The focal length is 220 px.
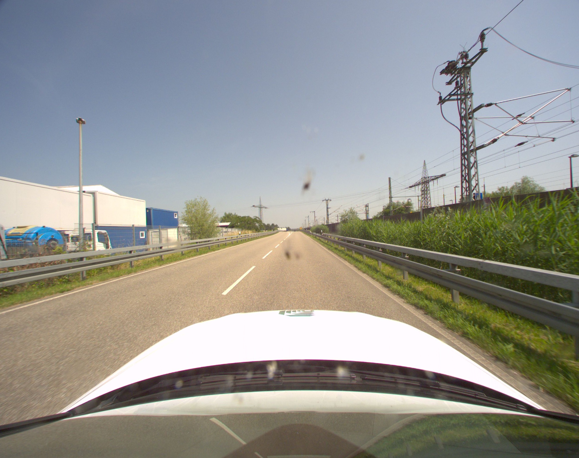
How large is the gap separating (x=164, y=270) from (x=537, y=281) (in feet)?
32.8

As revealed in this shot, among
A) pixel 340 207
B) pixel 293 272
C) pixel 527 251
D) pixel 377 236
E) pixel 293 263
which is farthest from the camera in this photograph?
pixel 340 207

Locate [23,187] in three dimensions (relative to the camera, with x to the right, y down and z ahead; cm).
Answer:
(-1557, -231, 1251)

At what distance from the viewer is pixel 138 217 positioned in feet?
73.2

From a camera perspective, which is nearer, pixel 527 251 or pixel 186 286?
pixel 527 251

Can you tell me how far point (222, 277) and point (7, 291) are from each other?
5.83 meters

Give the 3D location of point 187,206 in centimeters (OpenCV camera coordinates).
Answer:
(-953, -186, 1949)

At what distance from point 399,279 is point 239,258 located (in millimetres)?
7692

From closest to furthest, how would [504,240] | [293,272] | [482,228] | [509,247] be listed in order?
[509,247] < [504,240] < [482,228] < [293,272]

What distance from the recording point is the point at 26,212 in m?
12.6

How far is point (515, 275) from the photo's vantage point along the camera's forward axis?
310 centimetres

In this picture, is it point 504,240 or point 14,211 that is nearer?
point 504,240

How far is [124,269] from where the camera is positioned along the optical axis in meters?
8.54

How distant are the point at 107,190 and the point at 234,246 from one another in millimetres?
14455

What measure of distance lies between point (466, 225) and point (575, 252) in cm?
226

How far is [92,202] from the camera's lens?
16935mm

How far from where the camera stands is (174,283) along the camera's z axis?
6.20 meters

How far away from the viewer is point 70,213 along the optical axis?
15.1m

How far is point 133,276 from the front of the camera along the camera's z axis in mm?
7112

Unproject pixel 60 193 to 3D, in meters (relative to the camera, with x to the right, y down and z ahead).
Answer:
(-15.67, -2.25, 14.56)

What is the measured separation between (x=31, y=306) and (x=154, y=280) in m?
2.44

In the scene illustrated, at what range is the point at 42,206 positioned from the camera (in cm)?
1343

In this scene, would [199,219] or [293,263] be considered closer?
[293,263]
